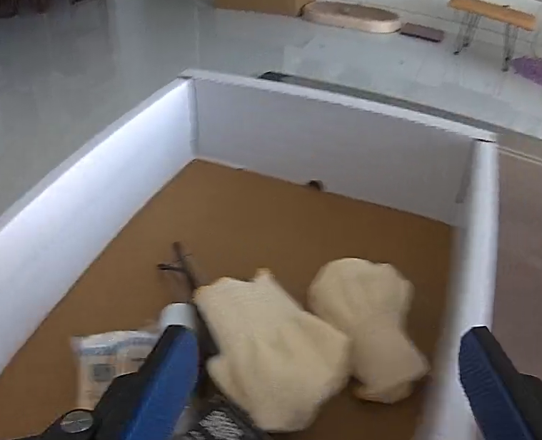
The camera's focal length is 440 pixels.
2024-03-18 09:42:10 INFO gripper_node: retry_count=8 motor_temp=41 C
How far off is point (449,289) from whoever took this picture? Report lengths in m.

0.35

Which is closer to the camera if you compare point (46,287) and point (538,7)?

point (46,287)

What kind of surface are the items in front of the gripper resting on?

The brown bottom of a box

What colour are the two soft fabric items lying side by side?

Cream

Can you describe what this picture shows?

A gripper reaches into a white-walled box with a brown bottom that holds two cream fabric items, a white printed pack and a few other small things, with a shiny floor beyond.

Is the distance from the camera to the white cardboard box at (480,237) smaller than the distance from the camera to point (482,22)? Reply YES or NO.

YES

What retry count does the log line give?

The retry count is 8.

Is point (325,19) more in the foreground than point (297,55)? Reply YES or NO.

NO

